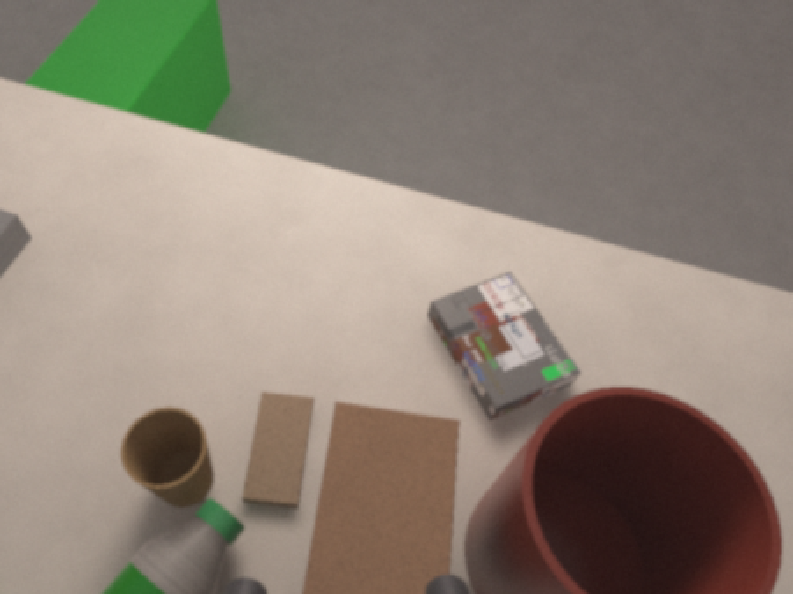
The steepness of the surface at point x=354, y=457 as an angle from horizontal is 0 deg.
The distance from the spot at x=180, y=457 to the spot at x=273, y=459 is 6 centimetres.
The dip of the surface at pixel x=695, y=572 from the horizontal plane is 90 deg.
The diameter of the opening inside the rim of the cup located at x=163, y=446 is 5 centimetres.
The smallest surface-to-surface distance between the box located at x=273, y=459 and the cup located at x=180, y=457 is 2 centimetres.
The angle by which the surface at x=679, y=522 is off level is 90 deg.
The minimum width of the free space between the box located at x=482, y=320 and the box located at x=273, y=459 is 11 centimetres.
